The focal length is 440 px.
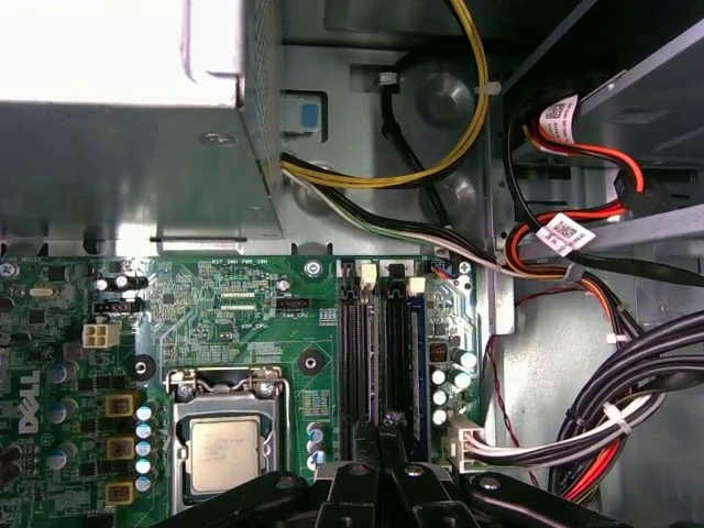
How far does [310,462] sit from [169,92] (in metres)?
0.177

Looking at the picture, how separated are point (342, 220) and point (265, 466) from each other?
118 mm

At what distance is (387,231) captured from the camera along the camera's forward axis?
0.672ft

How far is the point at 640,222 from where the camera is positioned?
0.410 ft

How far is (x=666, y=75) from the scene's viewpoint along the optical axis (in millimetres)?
127

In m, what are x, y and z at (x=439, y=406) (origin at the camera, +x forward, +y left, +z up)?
(0.199, -0.040, -0.063)

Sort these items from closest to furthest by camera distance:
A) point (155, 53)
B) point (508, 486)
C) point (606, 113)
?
point (155, 53), point (508, 486), point (606, 113)

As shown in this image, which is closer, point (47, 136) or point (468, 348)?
point (47, 136)

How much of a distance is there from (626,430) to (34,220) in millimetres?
226

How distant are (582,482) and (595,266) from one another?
0.080 metres

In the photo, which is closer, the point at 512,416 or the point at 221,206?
the point at 221,206

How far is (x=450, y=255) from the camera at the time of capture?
0.207 metres

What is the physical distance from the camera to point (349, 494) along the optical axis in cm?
9.7

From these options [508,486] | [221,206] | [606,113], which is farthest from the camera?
[606,113]

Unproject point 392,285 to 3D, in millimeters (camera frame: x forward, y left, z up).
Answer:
(198, -18, -7)

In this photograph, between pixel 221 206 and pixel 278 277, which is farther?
pixel 278 277

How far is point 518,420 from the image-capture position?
8.79 inches

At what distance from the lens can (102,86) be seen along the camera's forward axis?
0.197 feet

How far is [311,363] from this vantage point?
200 millimetres

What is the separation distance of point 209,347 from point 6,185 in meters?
0.109

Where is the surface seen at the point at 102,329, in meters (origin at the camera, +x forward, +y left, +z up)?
(0.183, 0.106, -0.026)

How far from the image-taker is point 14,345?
7.33 inches
